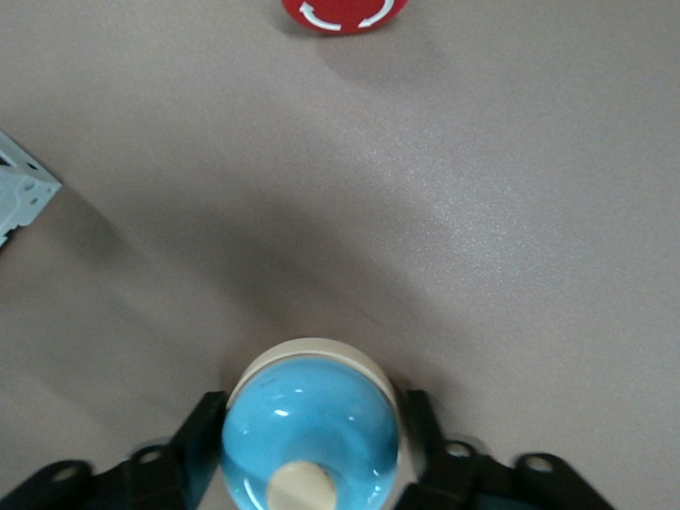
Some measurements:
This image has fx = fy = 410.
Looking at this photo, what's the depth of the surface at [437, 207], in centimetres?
14.3 centimetres
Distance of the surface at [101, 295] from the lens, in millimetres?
150 millimetres
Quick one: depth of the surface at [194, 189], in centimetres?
14.5 centimetres
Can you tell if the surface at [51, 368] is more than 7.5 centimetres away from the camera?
yes
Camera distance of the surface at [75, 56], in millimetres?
140 millimetres
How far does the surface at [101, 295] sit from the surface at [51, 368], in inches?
1.4 inches
